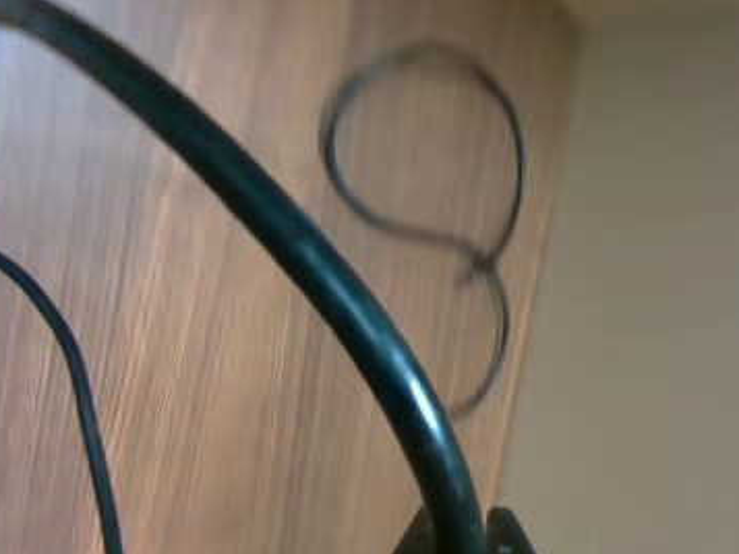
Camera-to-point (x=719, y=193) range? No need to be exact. 20 inches
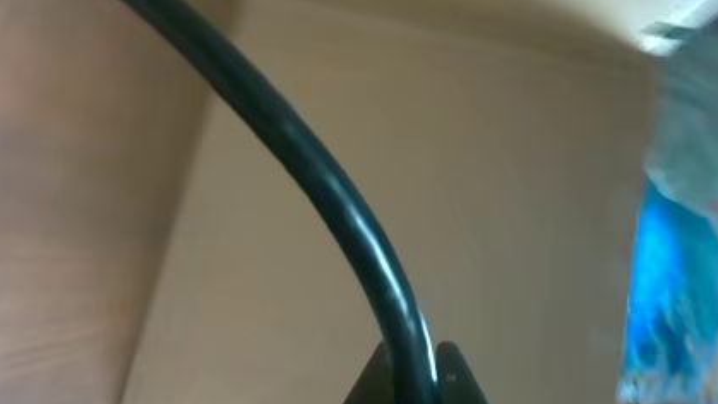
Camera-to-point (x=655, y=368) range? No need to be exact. 87 inches
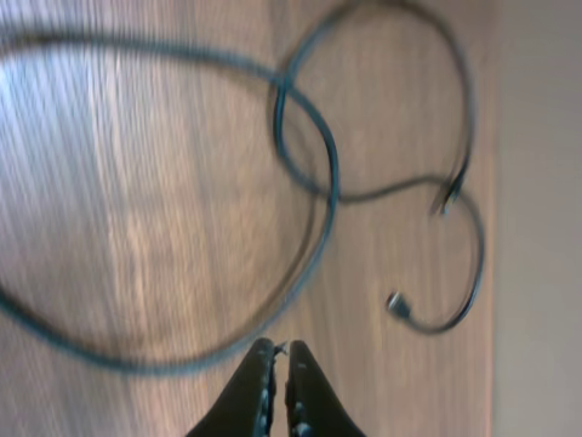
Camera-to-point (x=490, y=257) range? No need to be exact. 17 inches
